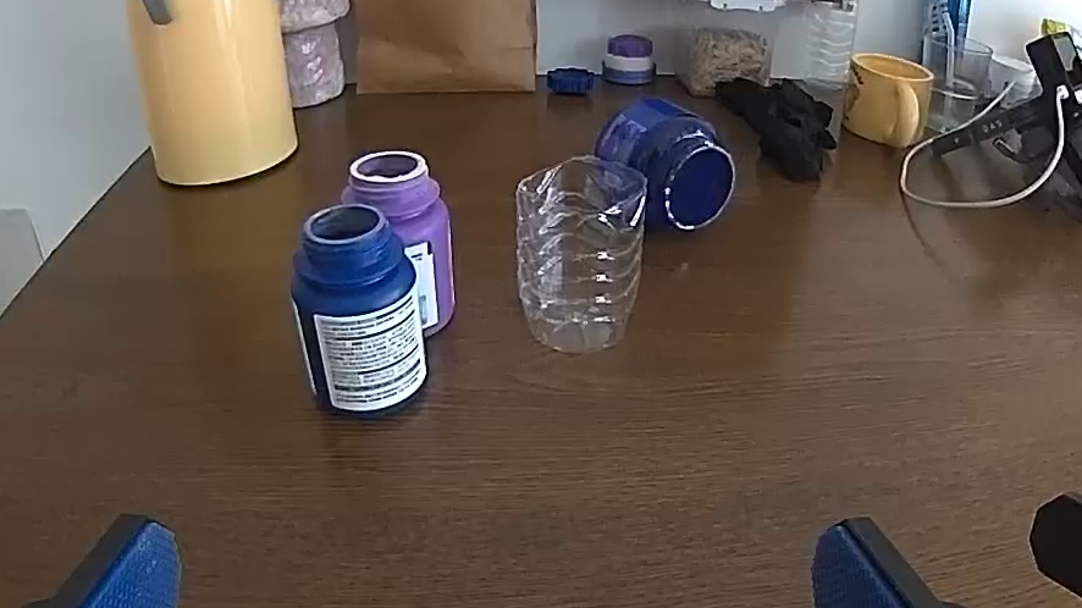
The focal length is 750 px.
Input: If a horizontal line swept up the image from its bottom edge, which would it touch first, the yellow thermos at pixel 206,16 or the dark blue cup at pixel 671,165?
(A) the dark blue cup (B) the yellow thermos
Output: (A)
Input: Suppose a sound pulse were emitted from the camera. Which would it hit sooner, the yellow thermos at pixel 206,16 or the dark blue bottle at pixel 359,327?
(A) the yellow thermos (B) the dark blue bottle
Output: (B)
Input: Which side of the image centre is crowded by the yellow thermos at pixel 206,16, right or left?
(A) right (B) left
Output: (B)
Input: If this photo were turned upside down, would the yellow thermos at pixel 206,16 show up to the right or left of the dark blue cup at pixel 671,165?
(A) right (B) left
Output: (A)
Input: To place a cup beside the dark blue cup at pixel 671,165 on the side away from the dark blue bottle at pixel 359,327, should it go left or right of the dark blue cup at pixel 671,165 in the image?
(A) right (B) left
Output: (A)
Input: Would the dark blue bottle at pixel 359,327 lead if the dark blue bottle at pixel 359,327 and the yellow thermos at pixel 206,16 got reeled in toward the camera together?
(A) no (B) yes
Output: (B)
